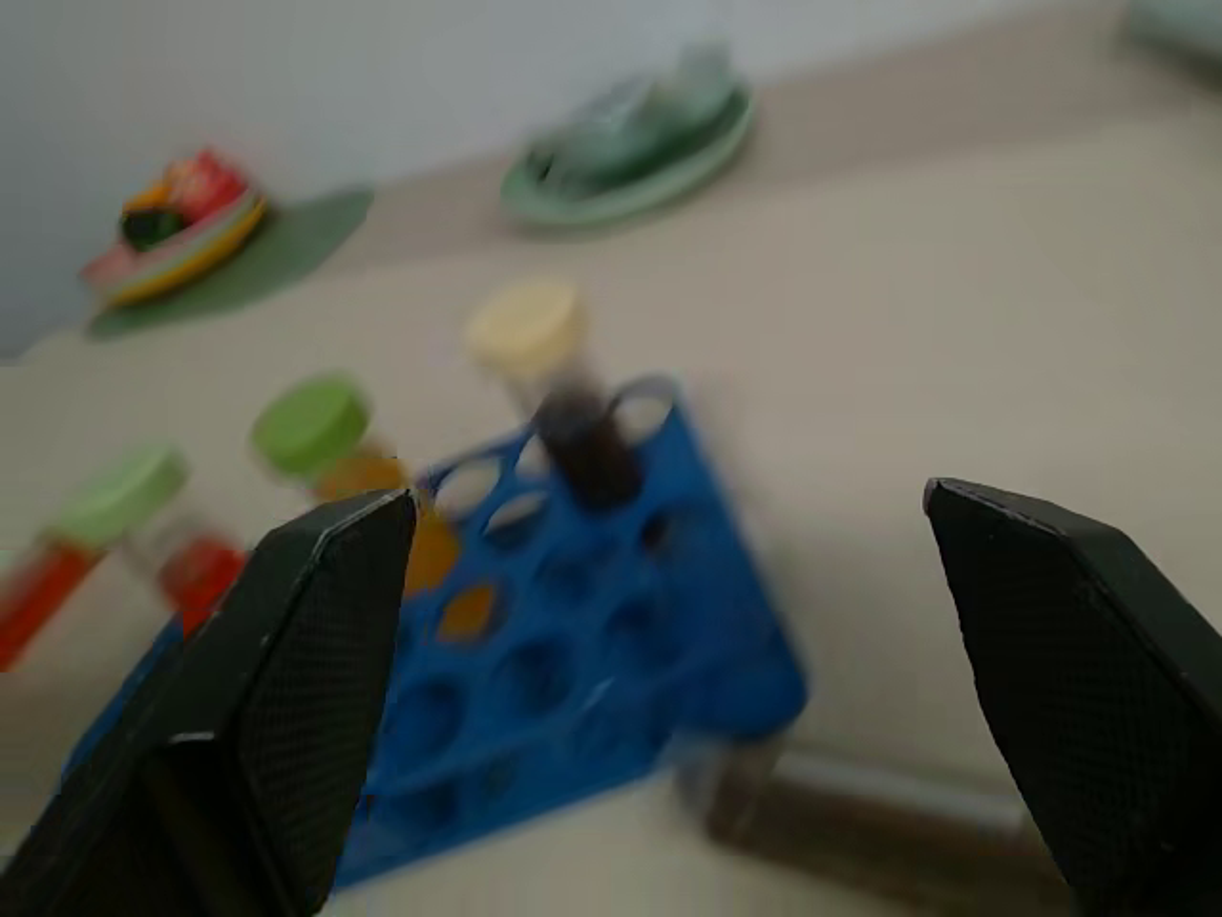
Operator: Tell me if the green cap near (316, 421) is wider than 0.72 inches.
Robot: Yes
